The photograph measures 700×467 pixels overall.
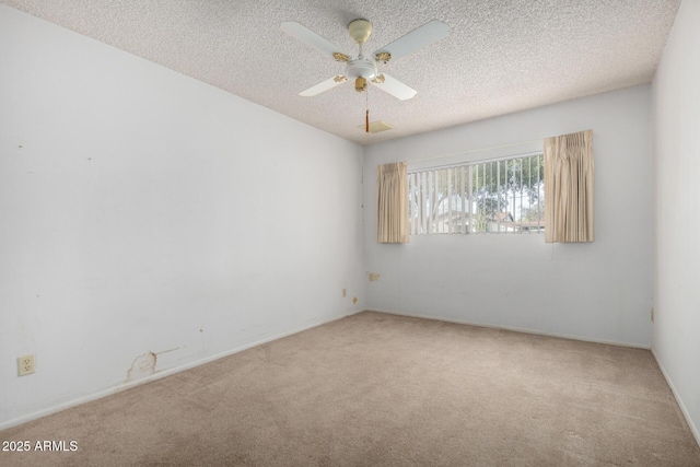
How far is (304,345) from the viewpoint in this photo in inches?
136

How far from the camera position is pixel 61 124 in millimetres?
2248

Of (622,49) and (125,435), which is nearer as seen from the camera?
(125,435)

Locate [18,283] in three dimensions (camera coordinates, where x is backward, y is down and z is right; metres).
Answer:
(-2.05, 0.31, -2.04)

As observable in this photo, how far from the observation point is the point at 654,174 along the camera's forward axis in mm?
3004

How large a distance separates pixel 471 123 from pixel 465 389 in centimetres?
321

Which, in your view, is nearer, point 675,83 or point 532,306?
point 675,83

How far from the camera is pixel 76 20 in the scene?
2188mm

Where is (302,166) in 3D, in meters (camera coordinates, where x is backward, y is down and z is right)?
(-4.16, -0.83, -0.59)

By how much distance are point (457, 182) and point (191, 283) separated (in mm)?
3366

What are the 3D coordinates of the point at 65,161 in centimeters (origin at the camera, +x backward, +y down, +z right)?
(-225, -49, -193)

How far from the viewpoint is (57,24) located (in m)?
2.23

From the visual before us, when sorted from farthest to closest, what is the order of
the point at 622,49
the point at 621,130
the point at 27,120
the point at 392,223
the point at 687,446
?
the point at 392,223 → the point at 621,130 → the point at 622,49 → the point at 27,120 → the point at 687,446

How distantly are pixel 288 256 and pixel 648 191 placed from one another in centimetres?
372

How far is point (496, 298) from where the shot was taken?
403 cm

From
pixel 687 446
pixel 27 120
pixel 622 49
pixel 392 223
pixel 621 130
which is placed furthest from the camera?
pixel 392 223

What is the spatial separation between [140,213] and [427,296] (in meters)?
3.49

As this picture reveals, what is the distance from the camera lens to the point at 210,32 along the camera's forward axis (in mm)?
2330

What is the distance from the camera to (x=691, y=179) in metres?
1.88

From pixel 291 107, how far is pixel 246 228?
4.66 ft

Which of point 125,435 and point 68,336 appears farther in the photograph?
point 68,336

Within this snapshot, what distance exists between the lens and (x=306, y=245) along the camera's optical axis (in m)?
4.21

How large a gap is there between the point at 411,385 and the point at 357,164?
345cm
